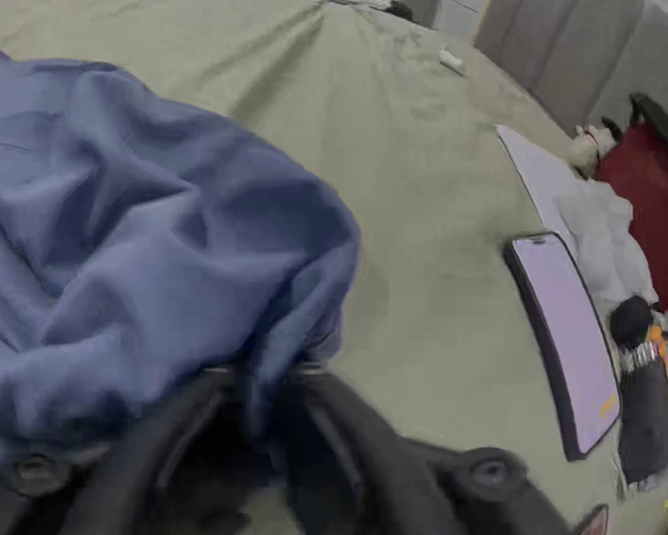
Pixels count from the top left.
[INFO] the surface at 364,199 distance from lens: 17.7 centimeters.
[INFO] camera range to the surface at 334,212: 12.1 centimeters.
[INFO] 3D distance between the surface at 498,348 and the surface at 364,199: 11.5 centimeters.
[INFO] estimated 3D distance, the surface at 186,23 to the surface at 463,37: 289.1 centimeters.
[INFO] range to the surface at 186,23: 26.4 centimeters.
